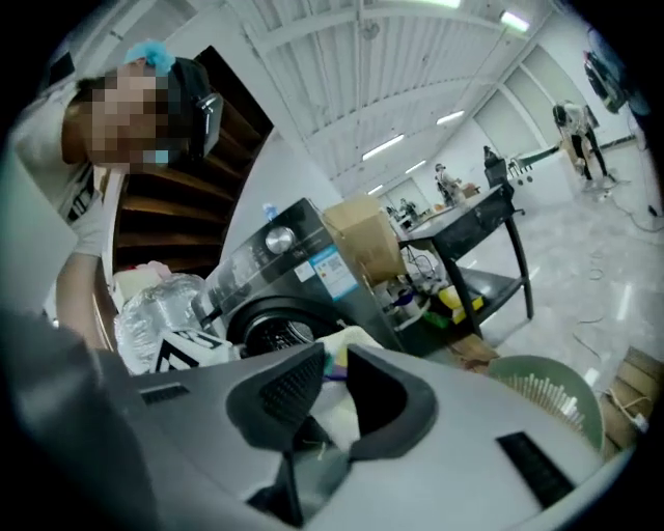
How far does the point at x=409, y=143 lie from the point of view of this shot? 364 centimetres
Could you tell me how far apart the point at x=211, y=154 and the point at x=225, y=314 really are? 162 centimetres
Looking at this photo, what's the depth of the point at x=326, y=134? 213 centimetres
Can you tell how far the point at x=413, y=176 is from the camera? 496 centimetres
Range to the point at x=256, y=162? 153 centimetres
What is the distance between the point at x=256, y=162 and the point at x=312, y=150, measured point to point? 125 centimetres
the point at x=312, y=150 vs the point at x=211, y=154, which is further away the point at x=312, y=150
